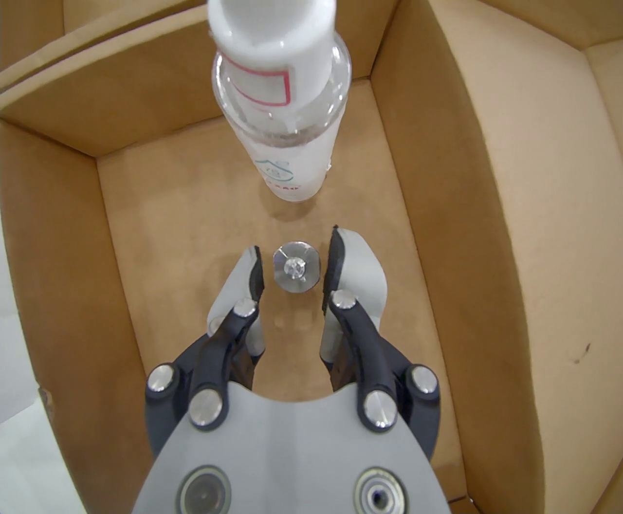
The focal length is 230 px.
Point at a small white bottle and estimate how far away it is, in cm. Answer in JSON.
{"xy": [282, 72], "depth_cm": 4.8}
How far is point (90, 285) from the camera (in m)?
0.137
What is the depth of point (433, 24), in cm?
9.2
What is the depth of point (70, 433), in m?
0.101
